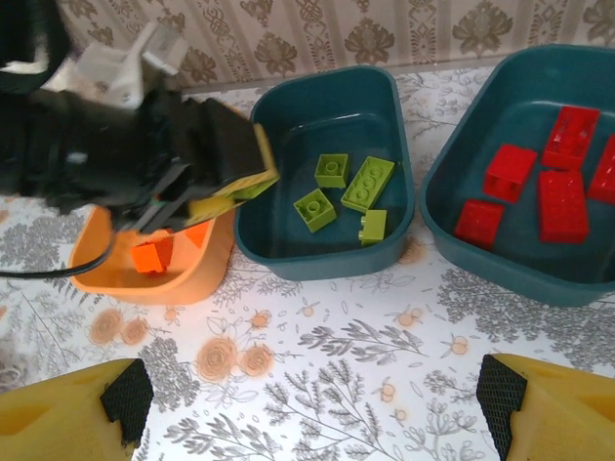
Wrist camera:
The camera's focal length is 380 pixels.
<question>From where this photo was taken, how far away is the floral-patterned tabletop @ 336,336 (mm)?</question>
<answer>It's roughly 340 millimeters from the lens.</answer>
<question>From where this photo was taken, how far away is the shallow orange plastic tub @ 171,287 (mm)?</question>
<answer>It's roughly 338 millimeters from the lens.</answer>
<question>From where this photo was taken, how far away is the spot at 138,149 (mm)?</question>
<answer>It's roughly 203 millimeters from the lens.</answer>
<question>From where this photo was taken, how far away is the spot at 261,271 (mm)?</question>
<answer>It's roughly 399 millimeters from the lens.</answer>
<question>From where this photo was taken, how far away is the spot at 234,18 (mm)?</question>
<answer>It's roughly 533 millimeters from the lens.</answer>
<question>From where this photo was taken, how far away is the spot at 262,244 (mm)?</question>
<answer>It's roughly 388 millimeters from the lens.</answer>
